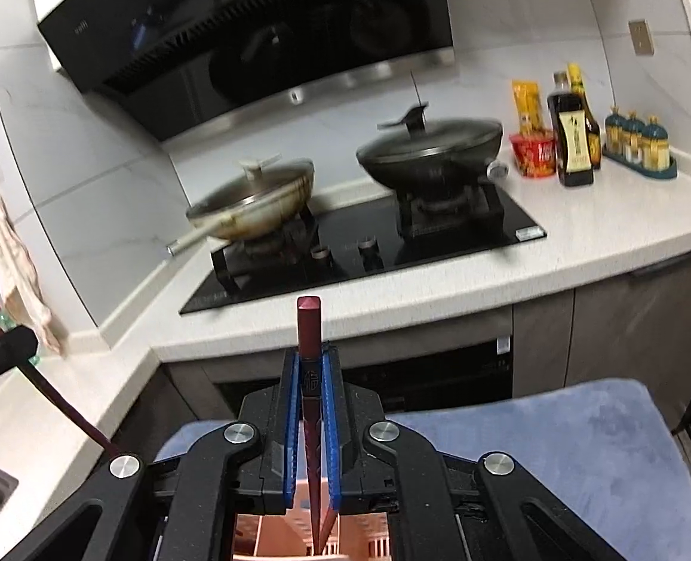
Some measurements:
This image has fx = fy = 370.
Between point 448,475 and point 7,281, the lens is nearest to point 448,475.
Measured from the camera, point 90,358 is 26.9in away.
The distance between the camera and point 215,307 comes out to 28.8in.
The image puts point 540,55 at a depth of 32.4in.
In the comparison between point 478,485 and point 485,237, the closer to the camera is point 478,485.
